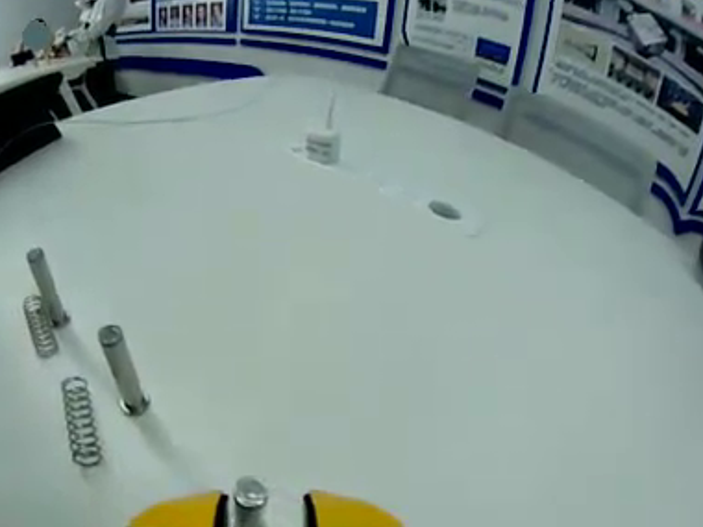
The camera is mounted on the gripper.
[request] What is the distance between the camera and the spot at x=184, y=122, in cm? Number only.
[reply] 57.2
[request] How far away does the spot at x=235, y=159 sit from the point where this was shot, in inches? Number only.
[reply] 18.2
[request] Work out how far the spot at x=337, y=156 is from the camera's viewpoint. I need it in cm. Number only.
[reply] 49.1
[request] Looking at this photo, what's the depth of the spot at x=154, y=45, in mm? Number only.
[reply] 2906
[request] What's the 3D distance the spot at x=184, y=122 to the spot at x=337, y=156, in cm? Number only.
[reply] 28.0
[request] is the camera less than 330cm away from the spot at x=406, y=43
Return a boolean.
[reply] True
